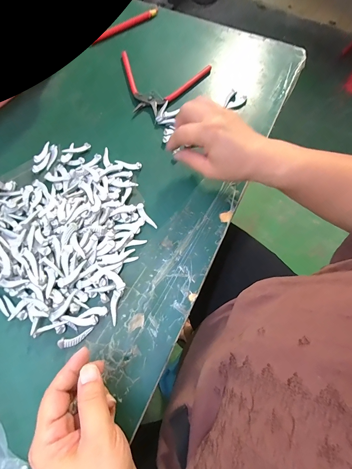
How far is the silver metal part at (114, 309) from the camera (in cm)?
28.0
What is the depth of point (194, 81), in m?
0.39
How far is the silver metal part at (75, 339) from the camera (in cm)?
26.8
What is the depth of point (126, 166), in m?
0.34
